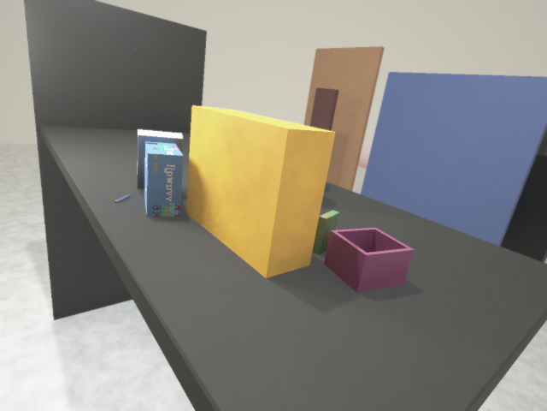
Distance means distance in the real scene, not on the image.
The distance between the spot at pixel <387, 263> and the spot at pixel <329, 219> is 3.6 in.
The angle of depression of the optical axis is 18 degrees.
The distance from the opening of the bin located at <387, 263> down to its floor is 1.6 in.
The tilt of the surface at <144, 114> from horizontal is 90 degrees.
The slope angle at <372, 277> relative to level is 90 degrees.
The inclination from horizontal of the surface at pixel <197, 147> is 90 degrees.
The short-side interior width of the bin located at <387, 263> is 2.1 in.
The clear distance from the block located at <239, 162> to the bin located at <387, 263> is 0.8 in.
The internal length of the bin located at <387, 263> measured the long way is 2.4 in.
